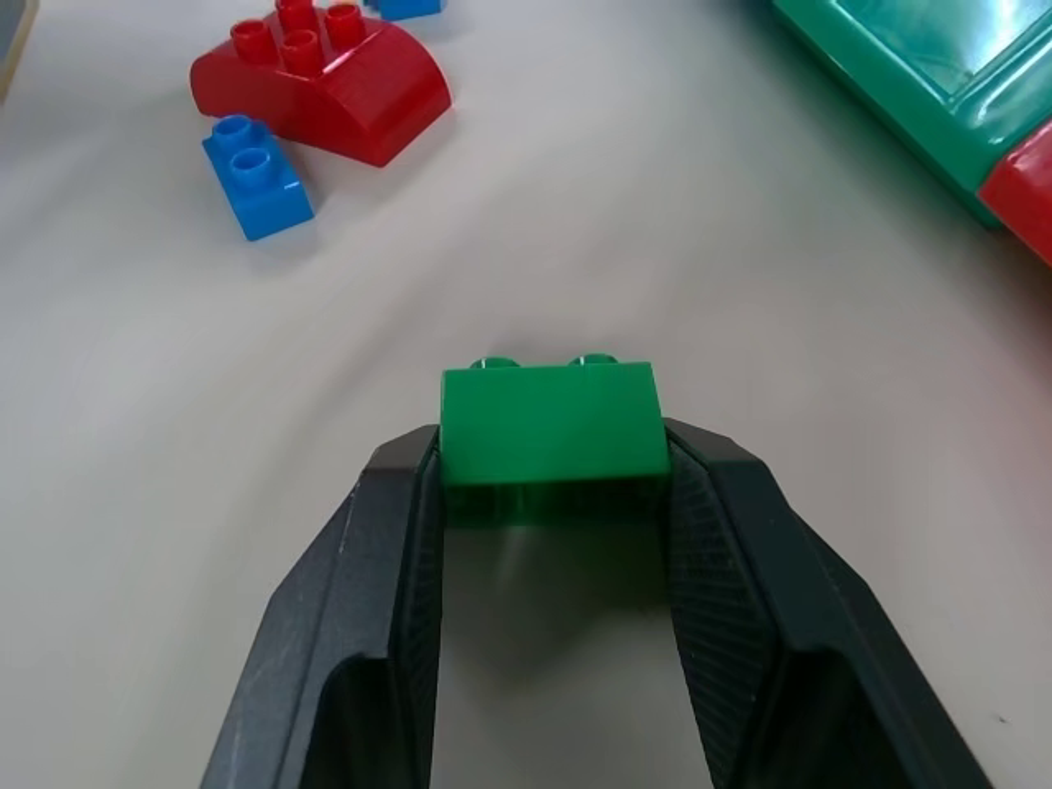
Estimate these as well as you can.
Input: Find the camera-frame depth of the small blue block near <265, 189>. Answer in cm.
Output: 13.6 centimetres.
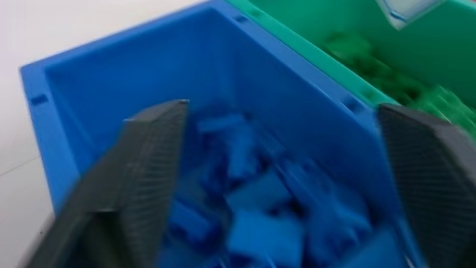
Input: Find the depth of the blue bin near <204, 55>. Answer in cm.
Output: 21.3 centimetres.
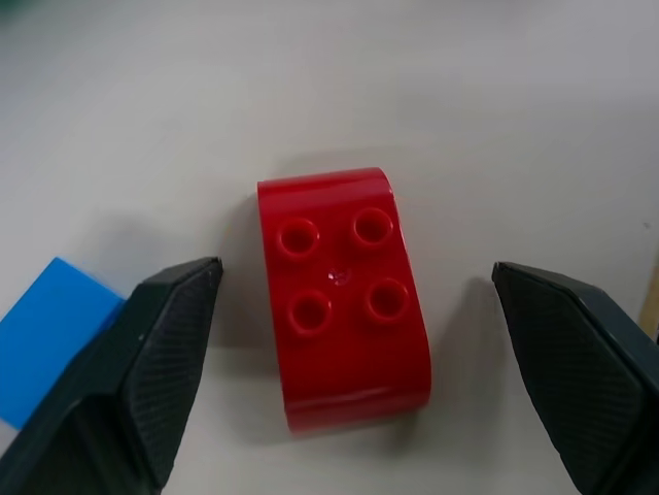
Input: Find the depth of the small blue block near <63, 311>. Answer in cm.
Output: 9.4 centimetres.
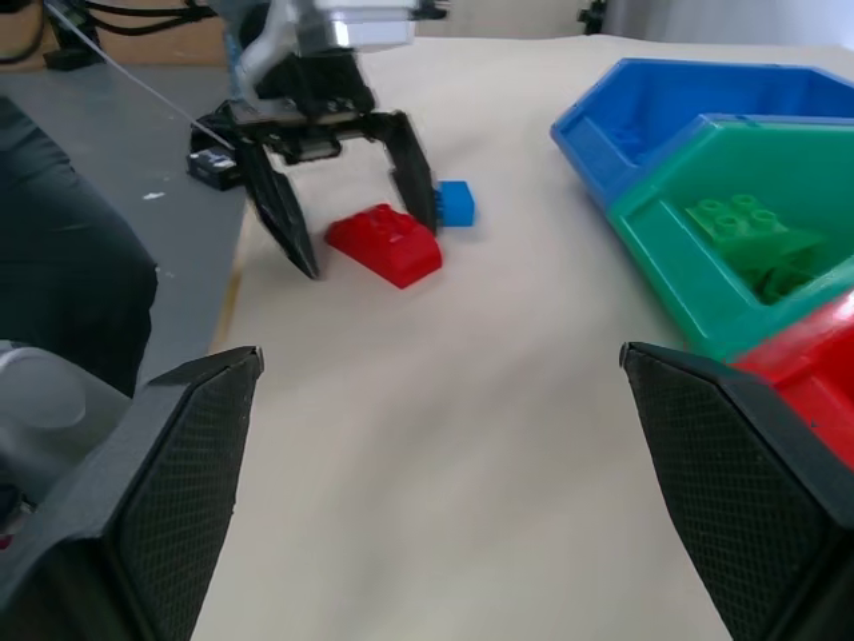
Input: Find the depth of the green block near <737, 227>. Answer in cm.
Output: 22.4 centimetres.
